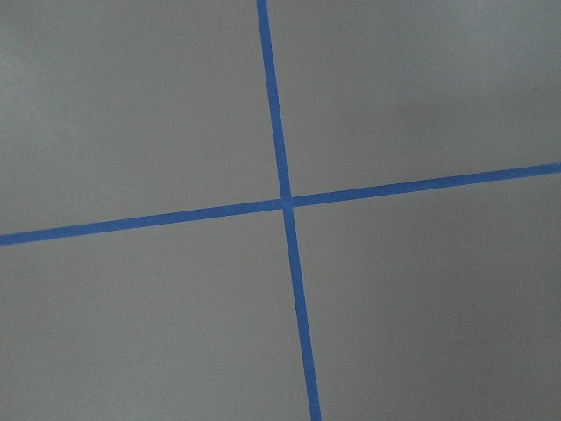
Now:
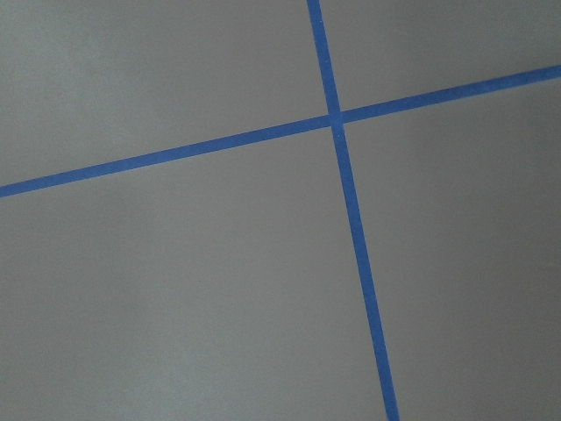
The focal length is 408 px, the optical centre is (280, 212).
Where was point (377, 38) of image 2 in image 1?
[325, 138]
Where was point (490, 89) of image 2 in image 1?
[413, 189]
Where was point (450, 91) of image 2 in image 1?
[381, 188]
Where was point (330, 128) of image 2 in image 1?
[281, 210]
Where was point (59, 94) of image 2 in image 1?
[33, 158]
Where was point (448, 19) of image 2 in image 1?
[382, 129]
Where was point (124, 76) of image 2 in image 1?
[99, 148]
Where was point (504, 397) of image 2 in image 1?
out of view
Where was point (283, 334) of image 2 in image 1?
[228, 393]
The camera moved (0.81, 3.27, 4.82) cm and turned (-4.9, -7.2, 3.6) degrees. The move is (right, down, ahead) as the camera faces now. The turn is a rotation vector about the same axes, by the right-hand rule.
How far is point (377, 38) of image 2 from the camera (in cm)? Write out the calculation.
Match in image 1: (325, 138)
Lens distortion: small
Without the rotation = (325, 138) rotated by (4.9, 7.2, -3.6) degrees = (373, 95)
Shift in y = 95 − 38 = 57 px
Pixels from centre = 95 − 212 = -117 px
Depth = (focal length × move down − pixels from centre × move ahead) ÷ shift = (408 × 3.27 − (-117) × 4.82) ÷ 57 = (1334.16 − (-563.94)) ÷ 57 = 1898.1 ÷ 57 = 33.3 cm
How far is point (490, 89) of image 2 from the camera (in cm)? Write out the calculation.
Match in image 1: (413, 189)
Lens distortion: small
Without the rotation = (413, 189) rotated by (4.9, 7.2, -3.6) degrees = (471, 141)
Shift in y = 141 − 89 = 52 px
Pixels from centre = 141 − 212 = -71 px
Depth = (focal length × move down − pixels from centre × move ahead) ÷ shift = (408 × 3.27 − (-71) × 4.82) ÷ 52 = (1334.16 − (-342.22)) ÷ 52 = 1676.38 ÷ 52 = 32.2 cm
